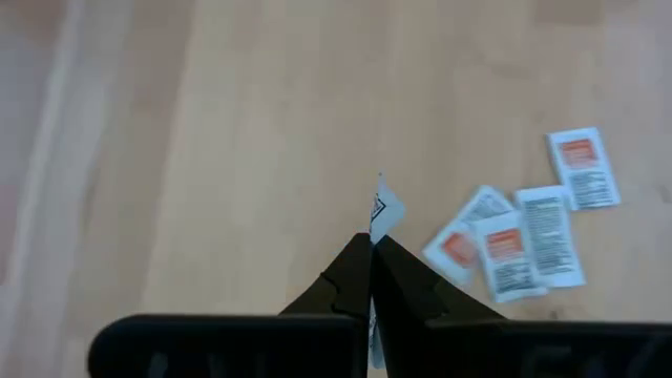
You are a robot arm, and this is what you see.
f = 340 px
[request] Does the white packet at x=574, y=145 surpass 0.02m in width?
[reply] Yes.
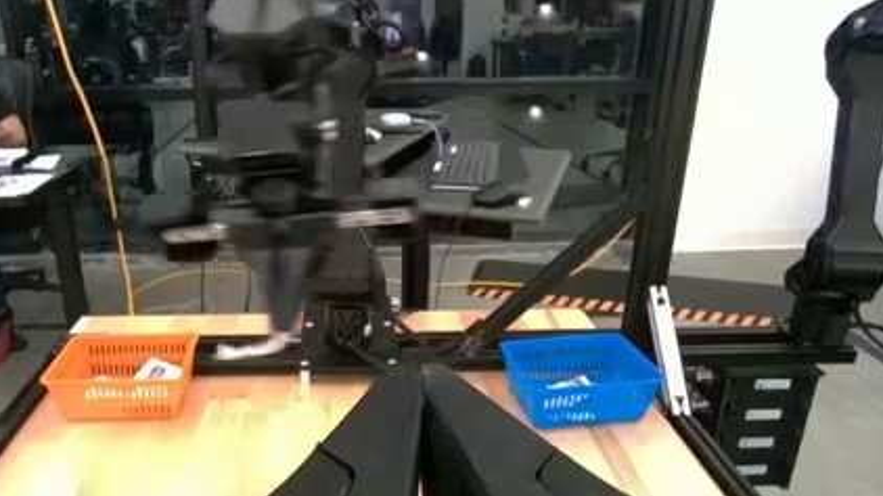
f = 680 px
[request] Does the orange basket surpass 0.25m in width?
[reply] No.
